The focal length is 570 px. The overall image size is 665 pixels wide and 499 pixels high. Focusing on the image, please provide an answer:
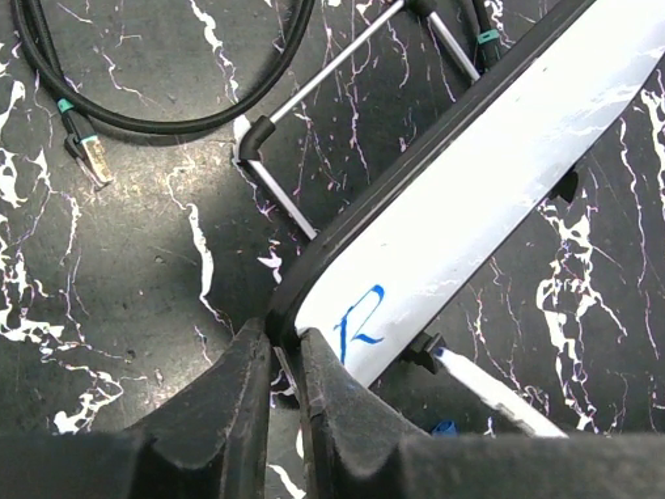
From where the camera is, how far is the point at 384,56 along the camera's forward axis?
0.34m

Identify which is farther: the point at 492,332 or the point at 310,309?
the point at 492,332

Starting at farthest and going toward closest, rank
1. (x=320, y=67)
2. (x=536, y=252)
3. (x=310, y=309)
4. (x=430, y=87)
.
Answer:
(x=536, y=252) → (x=430, y=87) → (x=320, y=67) → (x=310, y=309)

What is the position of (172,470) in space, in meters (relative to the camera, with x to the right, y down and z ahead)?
(-0.012, 0.016, 0.040)

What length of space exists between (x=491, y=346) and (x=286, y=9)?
24.1 centimetres

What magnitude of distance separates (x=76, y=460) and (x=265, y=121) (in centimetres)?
28.5

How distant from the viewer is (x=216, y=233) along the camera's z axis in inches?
11.75

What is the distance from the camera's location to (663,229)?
1.447 ft

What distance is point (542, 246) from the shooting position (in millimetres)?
391

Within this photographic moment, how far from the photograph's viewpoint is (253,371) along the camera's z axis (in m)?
0.11

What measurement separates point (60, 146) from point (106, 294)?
0.247 ft

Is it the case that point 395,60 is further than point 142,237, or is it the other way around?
point 395,60

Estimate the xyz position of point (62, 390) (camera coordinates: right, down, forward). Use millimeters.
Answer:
(-132, 69, 265)

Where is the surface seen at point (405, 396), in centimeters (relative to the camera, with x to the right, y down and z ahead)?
(4.4, 9.0, 34.7)

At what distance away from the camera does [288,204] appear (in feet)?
1.02

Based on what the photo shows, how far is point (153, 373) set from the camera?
0.28 m

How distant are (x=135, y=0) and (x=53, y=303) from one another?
15.7 centimetres

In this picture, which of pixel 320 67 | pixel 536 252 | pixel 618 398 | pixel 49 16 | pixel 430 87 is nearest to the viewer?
pixel 49 16

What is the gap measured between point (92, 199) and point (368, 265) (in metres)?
0.18

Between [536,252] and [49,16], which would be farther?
[536,252]

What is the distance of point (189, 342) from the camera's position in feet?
0.96

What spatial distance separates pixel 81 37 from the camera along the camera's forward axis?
0.27 m

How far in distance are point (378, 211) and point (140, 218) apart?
187 mm
